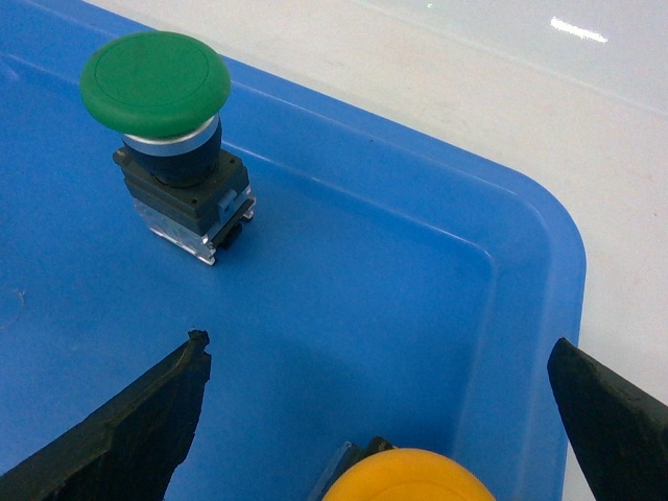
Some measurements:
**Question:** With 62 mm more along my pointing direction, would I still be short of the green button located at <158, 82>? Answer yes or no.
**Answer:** no

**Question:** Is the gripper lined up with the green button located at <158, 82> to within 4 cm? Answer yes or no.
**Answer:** no

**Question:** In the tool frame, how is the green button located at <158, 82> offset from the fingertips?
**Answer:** 2.3 in to the left / 2.2 in up / 1.7 in forward

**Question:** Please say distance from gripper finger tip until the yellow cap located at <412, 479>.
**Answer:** about 1.2 in

